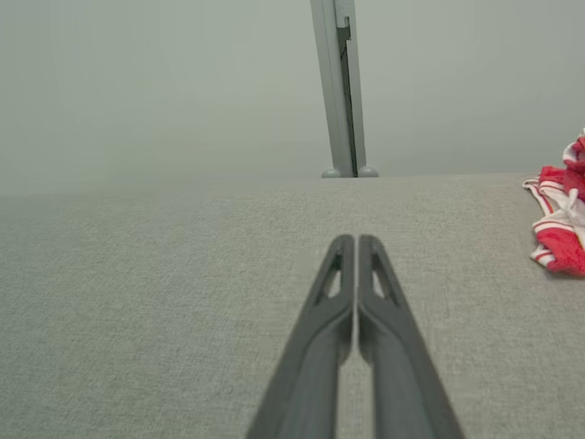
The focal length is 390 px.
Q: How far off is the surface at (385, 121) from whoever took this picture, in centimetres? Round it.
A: Depth: 68 cm.
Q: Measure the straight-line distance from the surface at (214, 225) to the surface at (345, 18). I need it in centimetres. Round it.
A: Around 43 cm, point to point.
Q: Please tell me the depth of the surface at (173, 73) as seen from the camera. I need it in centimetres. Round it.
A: Maybe 74 cm.
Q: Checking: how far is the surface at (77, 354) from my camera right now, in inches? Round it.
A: Depth: 11 in.
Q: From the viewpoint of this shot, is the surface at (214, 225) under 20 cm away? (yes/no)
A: No.
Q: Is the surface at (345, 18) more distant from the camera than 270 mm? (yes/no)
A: Yes.
